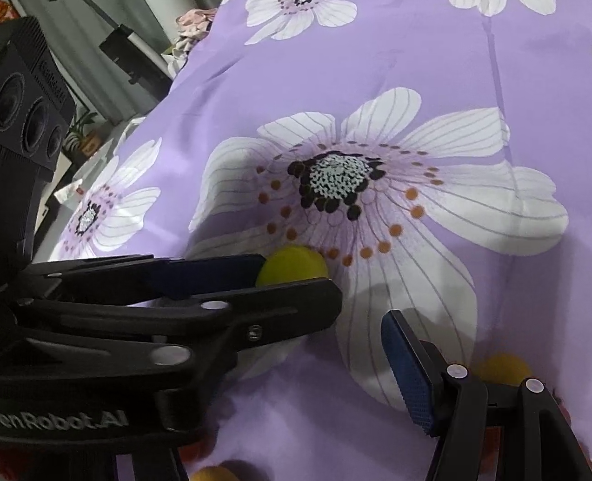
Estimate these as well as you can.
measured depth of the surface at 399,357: 9 cm
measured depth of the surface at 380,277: 13 cm
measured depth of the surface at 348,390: 12 cm
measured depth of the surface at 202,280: 12 cm
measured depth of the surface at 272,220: 16 cm
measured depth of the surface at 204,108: 30 cm
